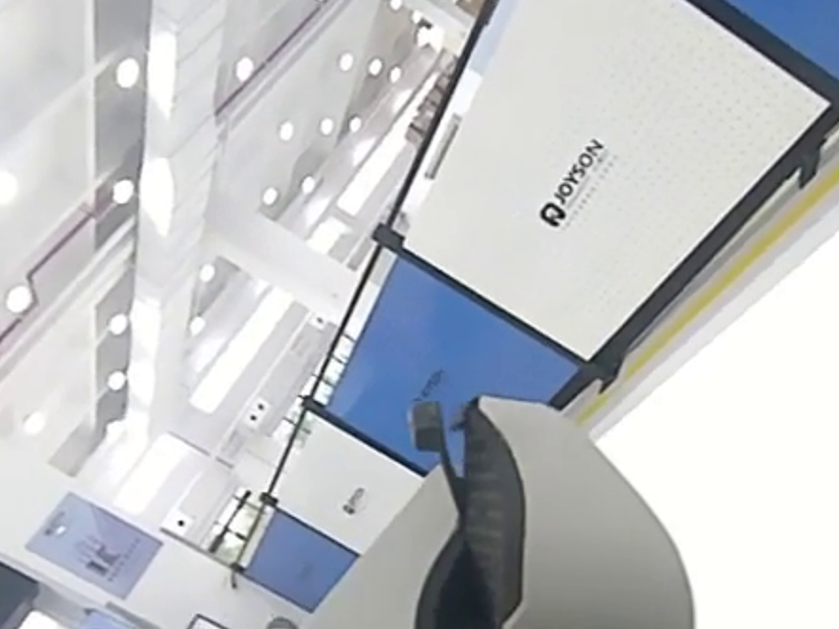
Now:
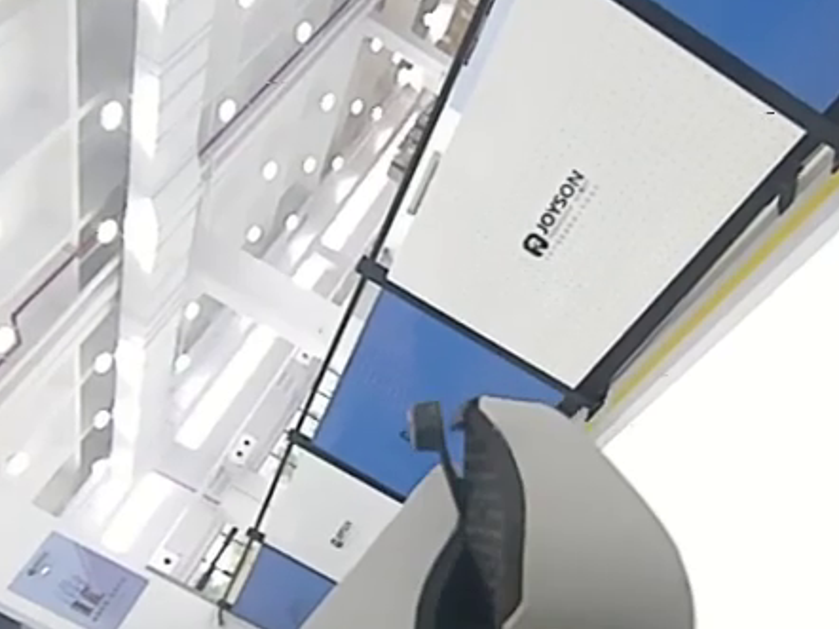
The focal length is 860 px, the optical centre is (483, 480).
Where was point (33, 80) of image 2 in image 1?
[48, 36]
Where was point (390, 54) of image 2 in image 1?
[409, 12]
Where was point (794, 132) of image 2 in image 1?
[818, 104]
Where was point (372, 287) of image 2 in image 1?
[388, 254]
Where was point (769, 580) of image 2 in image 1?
[767, 564]
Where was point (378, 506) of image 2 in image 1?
[391, 476]
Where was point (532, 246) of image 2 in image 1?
[549, 215]
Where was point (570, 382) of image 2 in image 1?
[584, 355]
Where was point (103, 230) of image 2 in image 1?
[119, 190]
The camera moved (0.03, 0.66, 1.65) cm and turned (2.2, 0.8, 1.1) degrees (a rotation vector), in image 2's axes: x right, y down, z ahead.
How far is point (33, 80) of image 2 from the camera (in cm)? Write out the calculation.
Same point in image 1: (48, 36)
Lens distortion: too large to triangulate
Estimated depth: about 645.8 cm
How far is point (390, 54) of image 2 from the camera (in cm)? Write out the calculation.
Same point in image 1: (409, 12)
Lens distortion: small
Without the rotation = (409, 12) rotated by (-2.2, -0.8, -1.1) degrees = (390, 55)
Parallax in y = 55 - 54 = 1 px, too small to triangulate
Estimated depth: about 777.1 cm
